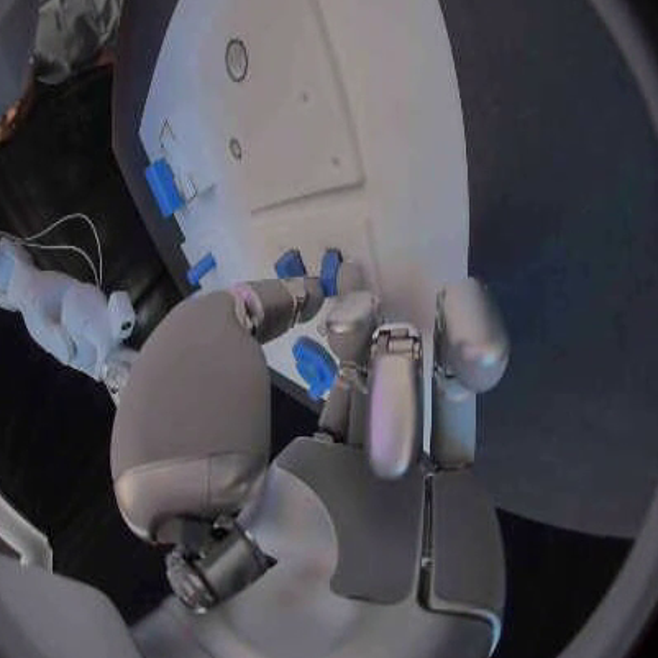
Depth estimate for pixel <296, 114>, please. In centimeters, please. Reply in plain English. The distance from the camera to pixel <296, 114> is 9.4 cm.
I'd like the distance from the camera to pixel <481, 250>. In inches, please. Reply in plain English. Pixel <481, 250> appears at a camera distance of 3.7 in.
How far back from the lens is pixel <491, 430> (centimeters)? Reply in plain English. Pixel <491, 430> lies at roughly 16.3 cm from the camera.
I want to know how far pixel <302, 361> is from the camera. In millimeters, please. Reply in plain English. The depth of pixel <302, 361> is 253 mm.
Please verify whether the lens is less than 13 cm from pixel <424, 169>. Yes.
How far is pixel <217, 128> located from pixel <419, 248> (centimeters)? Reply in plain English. A straight line from pixel <217, 128> to pixel <419, 248> would be 15.7 cm long.
